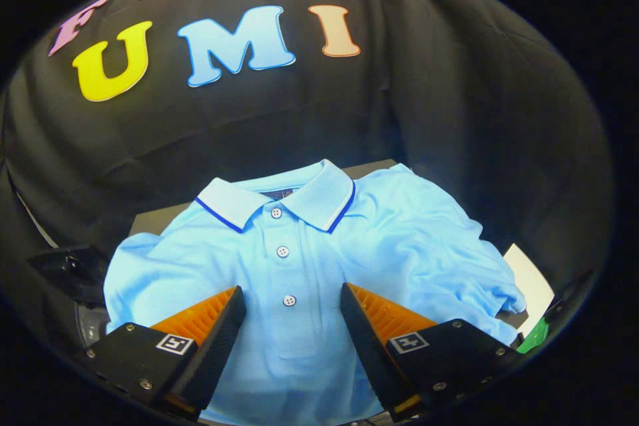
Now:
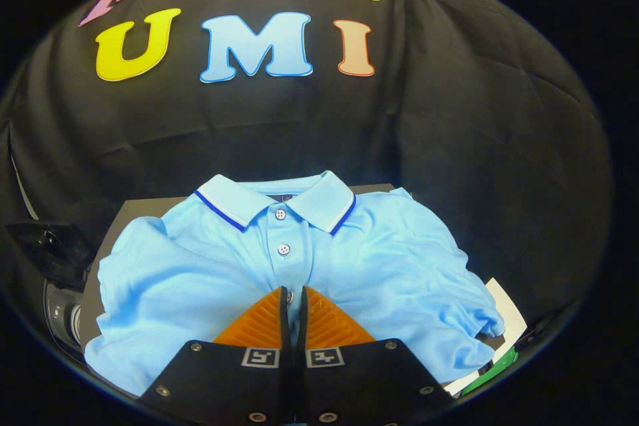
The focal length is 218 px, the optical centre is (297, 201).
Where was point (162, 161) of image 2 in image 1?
[168, 168]
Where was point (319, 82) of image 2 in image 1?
[305, 68]
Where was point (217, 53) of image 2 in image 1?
[199, 57]
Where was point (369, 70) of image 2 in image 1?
[354, 49]
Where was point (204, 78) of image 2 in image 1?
[191, 82]
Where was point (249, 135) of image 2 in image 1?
[247, 130]
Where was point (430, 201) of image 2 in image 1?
[438, 171]
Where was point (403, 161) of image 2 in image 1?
[404, 134]
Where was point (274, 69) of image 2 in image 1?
[257, 63]
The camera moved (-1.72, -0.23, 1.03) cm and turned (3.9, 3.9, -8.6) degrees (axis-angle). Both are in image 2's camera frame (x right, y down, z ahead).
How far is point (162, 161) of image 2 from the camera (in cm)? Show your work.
Same point in image 1: (168, 168)
Lens distortion: too large to triangulate
Depth ~ 63.6 cm
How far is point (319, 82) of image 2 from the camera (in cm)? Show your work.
Same point in image 1: (305, 68)
Lens distortion: too large to triangulate
Depth ~ 66.5 cm
